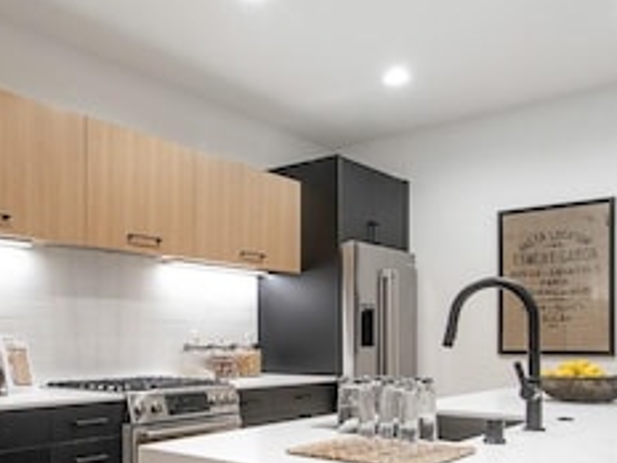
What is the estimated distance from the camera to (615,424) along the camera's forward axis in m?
2.15

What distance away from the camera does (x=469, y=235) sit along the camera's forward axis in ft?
16.6

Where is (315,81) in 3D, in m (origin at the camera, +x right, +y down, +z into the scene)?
(-0.02, -0.84, 4.30)

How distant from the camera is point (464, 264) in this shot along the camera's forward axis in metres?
5.05

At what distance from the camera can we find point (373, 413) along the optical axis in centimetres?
149

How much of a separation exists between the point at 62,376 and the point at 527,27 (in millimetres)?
2819

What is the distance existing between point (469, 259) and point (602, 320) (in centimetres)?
89

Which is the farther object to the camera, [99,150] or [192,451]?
[99,150]

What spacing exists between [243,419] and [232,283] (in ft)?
3.94

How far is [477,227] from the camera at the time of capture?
16.5 ft

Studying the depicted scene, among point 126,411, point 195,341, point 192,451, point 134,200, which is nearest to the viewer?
point 192,451

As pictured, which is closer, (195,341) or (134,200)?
(134,200)

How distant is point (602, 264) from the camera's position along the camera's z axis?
459 centimetres

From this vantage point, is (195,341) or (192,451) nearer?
(192,451)

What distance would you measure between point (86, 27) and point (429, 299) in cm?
301

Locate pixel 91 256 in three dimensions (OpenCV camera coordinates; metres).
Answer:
(-1.15, 0.13, 3.49)

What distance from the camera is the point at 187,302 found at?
4.10m

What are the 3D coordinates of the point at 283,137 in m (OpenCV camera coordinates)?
(-0.24, -0.64, 5.21)

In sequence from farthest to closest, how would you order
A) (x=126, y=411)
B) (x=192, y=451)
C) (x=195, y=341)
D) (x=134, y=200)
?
(x=195, y=341) > (x=134, y=200) > (x=126, y=411) > (x=192, y=451)

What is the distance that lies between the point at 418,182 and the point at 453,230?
0.45 metres

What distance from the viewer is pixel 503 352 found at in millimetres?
4789

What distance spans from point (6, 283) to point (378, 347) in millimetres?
2430

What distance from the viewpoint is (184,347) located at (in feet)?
13.1
